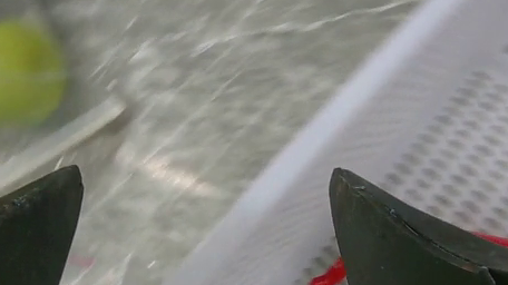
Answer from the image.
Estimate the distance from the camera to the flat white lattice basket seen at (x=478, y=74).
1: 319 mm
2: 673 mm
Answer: 1: 319 mm
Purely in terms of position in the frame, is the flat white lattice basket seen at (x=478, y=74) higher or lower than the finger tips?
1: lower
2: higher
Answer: 2: higher
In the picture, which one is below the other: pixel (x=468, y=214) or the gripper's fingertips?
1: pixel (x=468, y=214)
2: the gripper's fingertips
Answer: 1: pixel (x=468, y=214)
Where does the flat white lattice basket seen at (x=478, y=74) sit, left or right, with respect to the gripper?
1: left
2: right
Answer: 2: right
